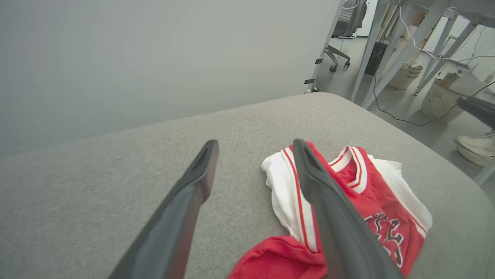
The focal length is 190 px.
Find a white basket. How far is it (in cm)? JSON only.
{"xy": [441, 98], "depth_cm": 157.0}
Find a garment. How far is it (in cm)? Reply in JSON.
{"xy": [389, 206], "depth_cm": 25.6}
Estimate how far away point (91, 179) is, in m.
0.24
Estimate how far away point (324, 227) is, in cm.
6.7
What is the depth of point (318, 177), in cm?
7.7
